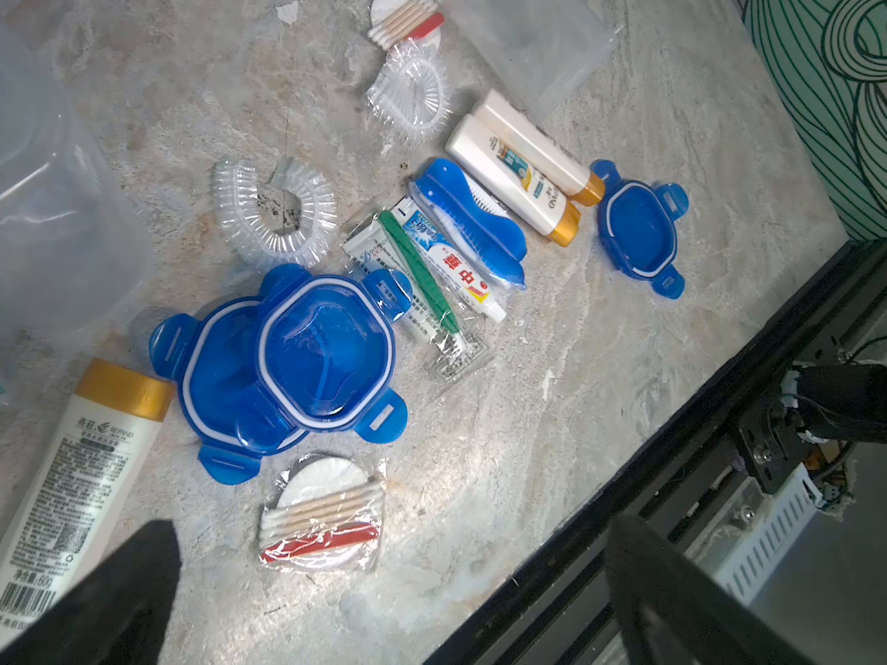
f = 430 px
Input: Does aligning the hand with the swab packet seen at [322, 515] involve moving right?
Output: No
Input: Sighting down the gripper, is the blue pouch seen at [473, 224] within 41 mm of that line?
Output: No
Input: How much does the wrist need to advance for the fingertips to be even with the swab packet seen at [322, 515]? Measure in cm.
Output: 10.8 cm.
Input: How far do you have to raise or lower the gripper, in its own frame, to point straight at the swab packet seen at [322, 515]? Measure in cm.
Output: The up/down move of the end effector in its own frame that lines it up with the swab packet seen at [322, 515] is 14.0 cm down.
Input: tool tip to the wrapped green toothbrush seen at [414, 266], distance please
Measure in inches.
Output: About 8.2 in straight-line.
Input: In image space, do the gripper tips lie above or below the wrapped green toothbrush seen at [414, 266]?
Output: In the image, the gripper tips are below the wrapped green toothbrush seen at [414, 266].
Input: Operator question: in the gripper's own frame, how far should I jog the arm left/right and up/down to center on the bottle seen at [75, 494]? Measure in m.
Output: To line the gripper up with the bottle seen at [75, 494] in its own frame, it should move 0.144 m to the left and 0.082 m down.
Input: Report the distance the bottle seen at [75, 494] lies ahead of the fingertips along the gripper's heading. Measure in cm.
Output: The bottle seen at [75, 494] is 7.5 cm ahead.
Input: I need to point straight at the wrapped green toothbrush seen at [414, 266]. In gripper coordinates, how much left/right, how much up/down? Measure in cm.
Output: Move 1.6 cm to the right and 3.4 cm down.
